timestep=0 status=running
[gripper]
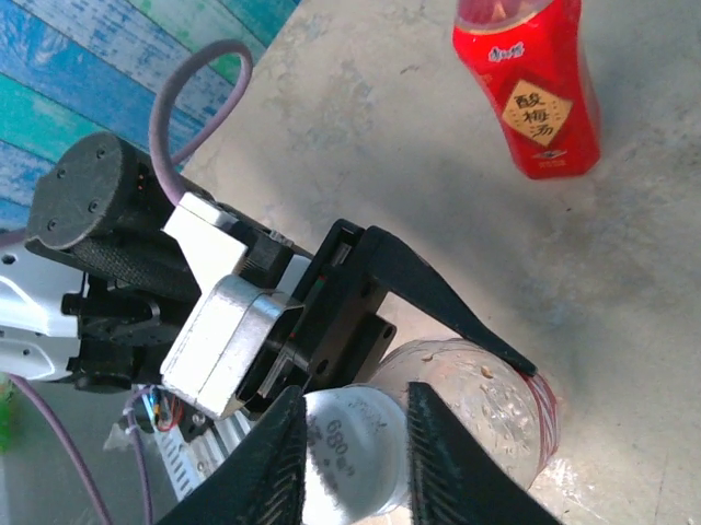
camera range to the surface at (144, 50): 58.6 cm.
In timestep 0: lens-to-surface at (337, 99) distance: 51.0 cm.
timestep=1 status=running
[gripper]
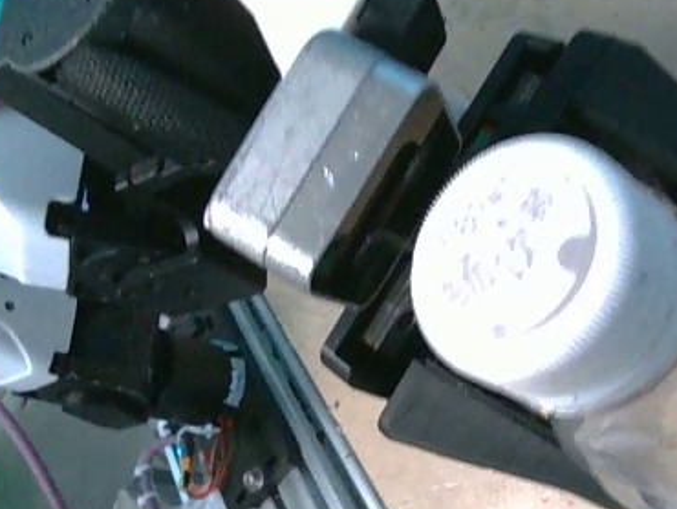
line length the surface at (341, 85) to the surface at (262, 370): 42.4 cm.
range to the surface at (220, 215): 12.5 cm.
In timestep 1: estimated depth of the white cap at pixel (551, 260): 7.8 cm.
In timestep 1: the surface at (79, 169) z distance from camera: 27.3 cm.
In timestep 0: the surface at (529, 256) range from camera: 33.9 cm.
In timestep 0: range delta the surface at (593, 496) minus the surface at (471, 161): -11.6 cm.
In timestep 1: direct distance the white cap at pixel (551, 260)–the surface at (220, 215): 6.5 cm.
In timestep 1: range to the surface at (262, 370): 52.5 cm.
